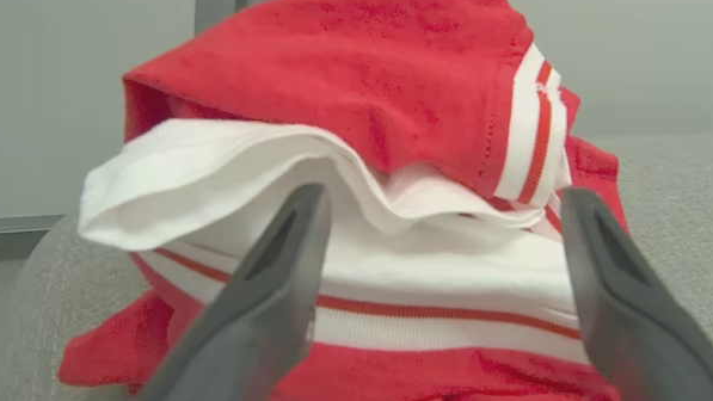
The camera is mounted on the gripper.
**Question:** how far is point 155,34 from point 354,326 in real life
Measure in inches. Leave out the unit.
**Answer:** 16.8

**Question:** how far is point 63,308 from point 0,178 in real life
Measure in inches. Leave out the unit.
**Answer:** 16.0

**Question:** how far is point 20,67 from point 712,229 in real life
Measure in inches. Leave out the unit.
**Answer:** 19.8

